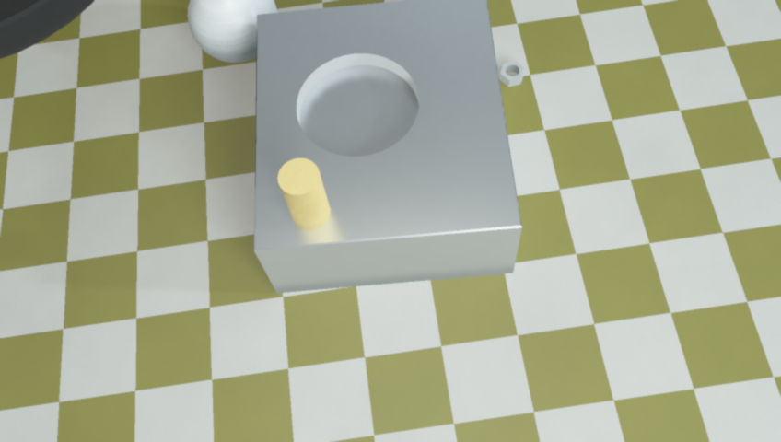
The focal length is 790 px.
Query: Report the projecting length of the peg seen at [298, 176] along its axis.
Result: 2.7 centimetres
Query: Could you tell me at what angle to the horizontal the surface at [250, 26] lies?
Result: 62°
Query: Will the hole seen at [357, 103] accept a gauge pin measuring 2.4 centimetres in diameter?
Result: yes
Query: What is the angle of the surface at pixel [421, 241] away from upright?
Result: 0°
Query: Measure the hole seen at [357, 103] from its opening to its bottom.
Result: 0.7 centimetres
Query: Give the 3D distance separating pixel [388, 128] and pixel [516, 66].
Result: 8.1 centimetres
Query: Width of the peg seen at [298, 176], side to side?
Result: 1.4 centimetres
